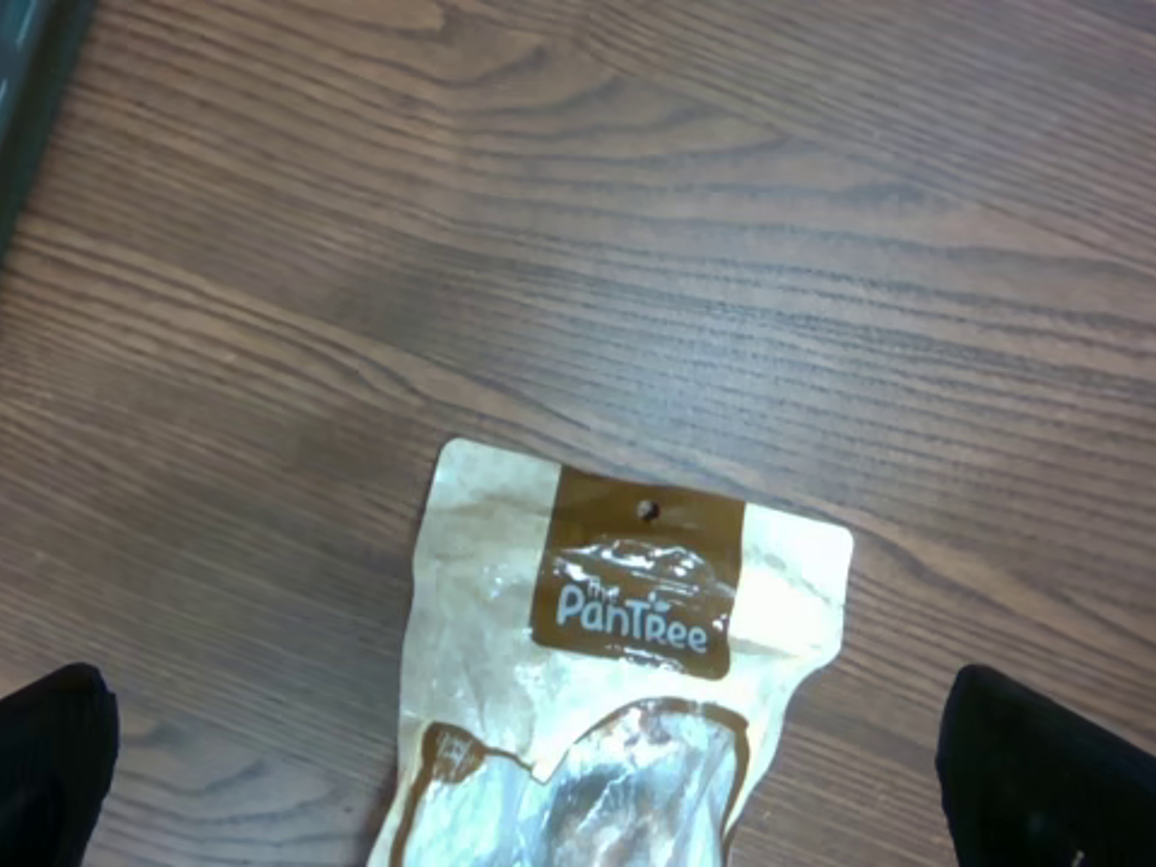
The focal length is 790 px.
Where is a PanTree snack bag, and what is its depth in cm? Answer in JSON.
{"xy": [627, 605], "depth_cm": 26.8}
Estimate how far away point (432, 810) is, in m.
0.28
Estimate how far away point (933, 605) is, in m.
0.29
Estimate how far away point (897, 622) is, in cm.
29.1
